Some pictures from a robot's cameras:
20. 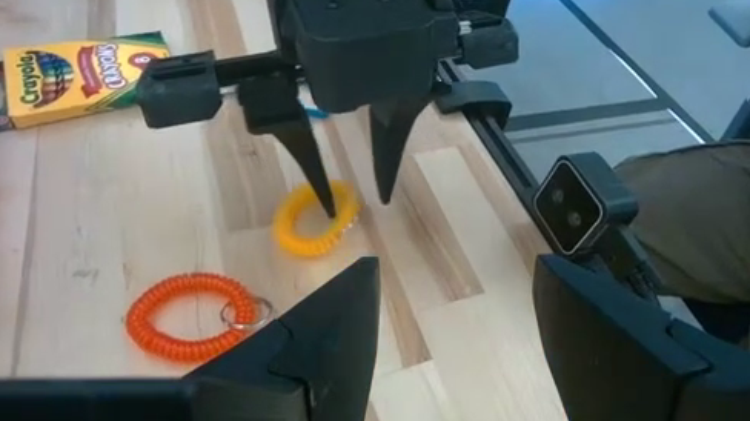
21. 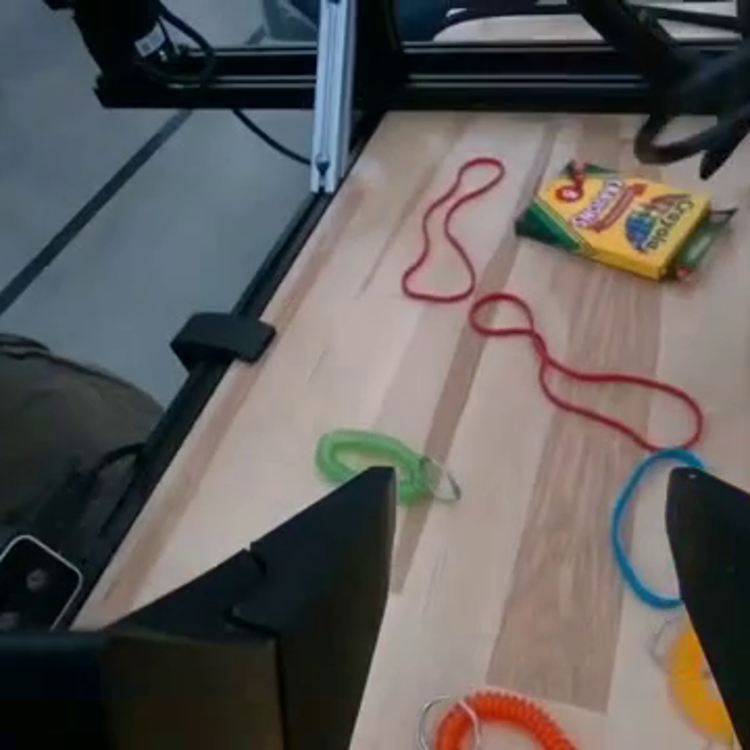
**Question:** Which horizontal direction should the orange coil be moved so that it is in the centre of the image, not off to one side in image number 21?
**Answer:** left

